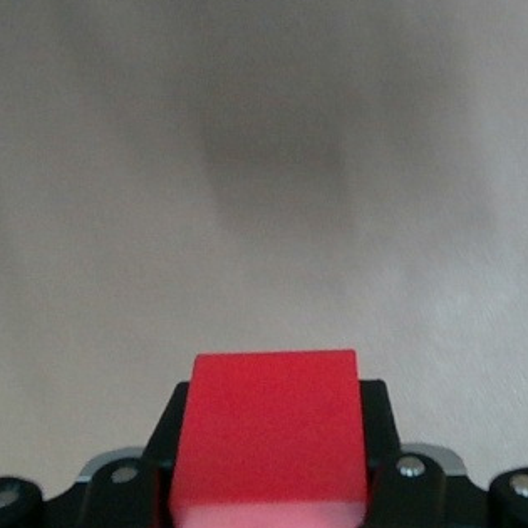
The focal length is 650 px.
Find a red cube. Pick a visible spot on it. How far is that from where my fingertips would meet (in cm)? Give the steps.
Where the fingertips would meet: at (281, 414), depth ≈ 16.4 cm
Red cube: at (272, 426), depth ≈ 12.4 cm
Ahead = object depth - fingertip depth = 12.4 - 16.4 = -4.0 cm
Right of the fingertips ≈ 0.1 cm
Down from the fingertips ≈ -1.2 cm
Distance = √(ahead² + right² + down²) = √((-4.0)² + 0.1² + (-1.2)²) = 4.2 cm
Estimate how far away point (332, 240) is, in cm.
24.7
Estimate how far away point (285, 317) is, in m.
0.253
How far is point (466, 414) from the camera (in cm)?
24.8
